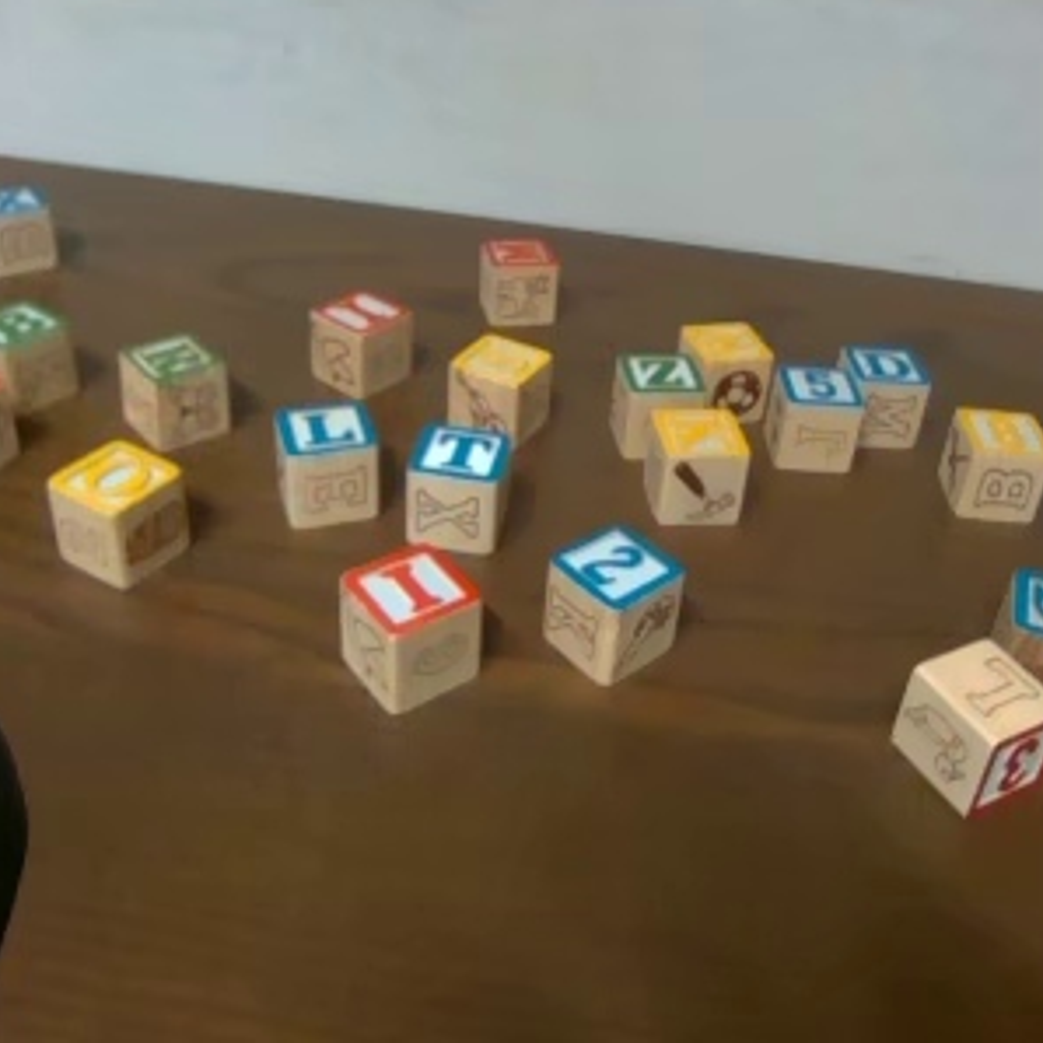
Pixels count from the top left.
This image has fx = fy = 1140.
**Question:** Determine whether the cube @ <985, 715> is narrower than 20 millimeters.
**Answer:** No.

